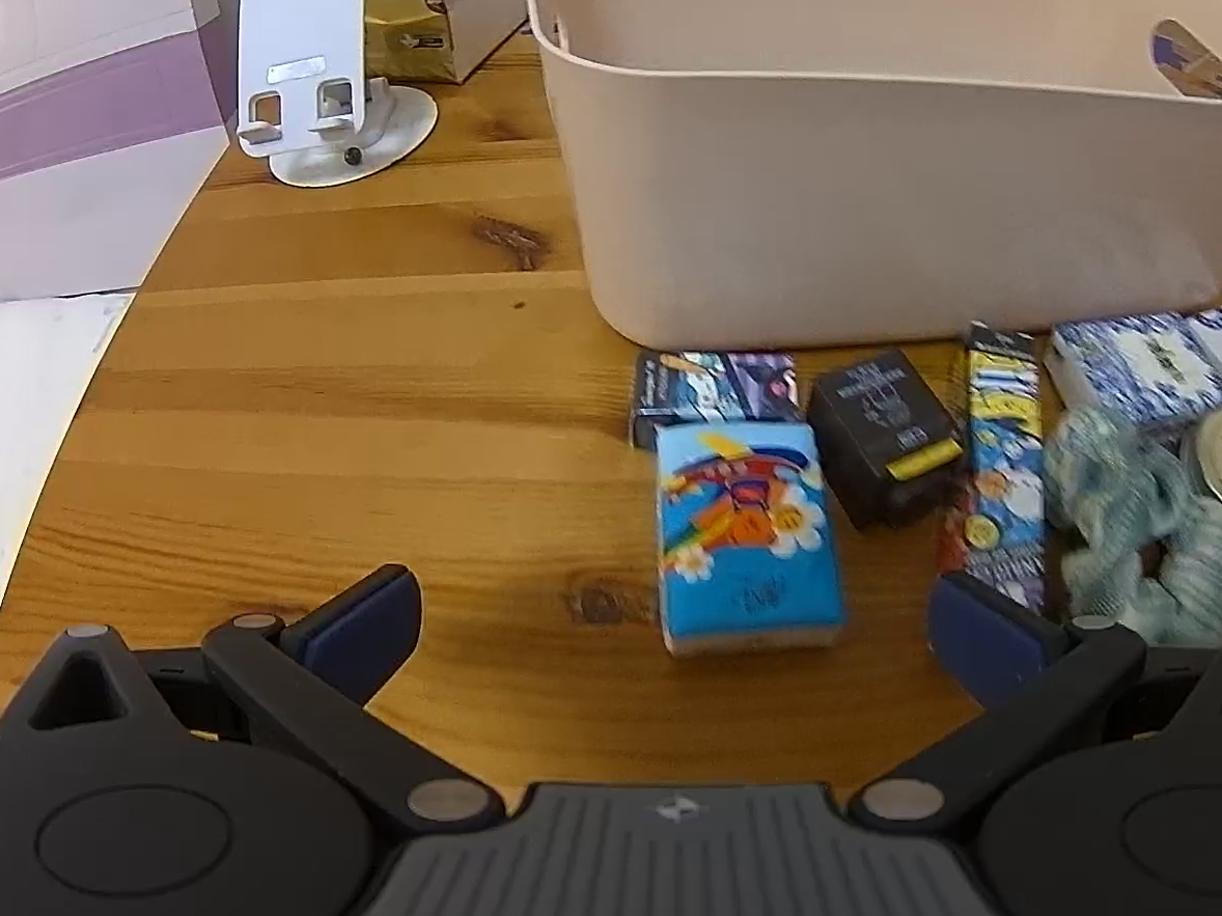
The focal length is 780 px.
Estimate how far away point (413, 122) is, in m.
0.373
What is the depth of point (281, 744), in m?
0.069
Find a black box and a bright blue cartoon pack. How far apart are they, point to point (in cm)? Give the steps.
Black box: pixel (886, 440), depth ~ 21.2 cm
Bright blue cartoon pack: pixel (746, 533), depth ~ 20.5 cm
Gap across the image ~ 4.7 cm
Depth gap = 21.2 - 20.5 = 0.7 cm
Distance = sqrt(gap across the image**2 + depth gap**2) = sqrt(4.7**2 + 0.7**2) = 4.8 cm
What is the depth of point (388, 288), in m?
0.299
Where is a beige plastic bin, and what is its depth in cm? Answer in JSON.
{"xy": [927, 170], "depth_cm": 19.6}
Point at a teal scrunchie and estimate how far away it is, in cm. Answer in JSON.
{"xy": [1145, 533], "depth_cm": 17.4}
